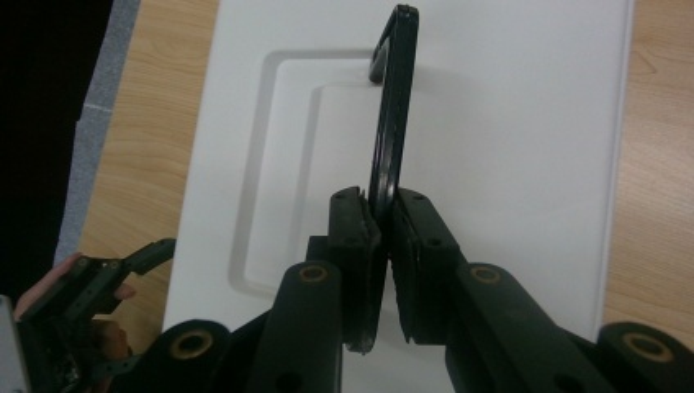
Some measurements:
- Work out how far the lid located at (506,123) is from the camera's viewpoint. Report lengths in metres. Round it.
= 0.14
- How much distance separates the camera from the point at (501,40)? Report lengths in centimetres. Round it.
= 15
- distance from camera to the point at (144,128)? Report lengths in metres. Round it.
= 0.38
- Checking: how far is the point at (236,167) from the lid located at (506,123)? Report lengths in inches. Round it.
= 5
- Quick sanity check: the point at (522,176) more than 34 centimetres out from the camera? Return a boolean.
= False
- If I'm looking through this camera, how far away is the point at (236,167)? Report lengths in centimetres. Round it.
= 18
